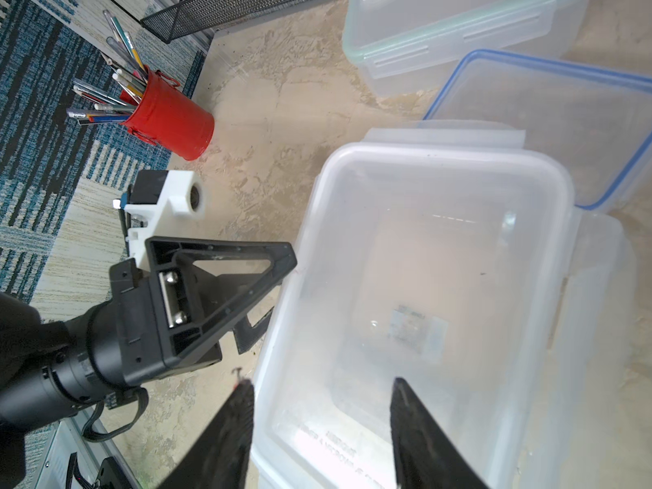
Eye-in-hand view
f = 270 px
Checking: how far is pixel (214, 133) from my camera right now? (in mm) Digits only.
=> 498
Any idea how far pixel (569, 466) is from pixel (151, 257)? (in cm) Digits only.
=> 29.8
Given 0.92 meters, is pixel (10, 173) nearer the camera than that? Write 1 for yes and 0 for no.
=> 1
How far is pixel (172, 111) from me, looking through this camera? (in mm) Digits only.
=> 436
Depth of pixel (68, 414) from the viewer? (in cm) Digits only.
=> 17.9
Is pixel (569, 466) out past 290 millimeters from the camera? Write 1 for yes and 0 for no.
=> 0
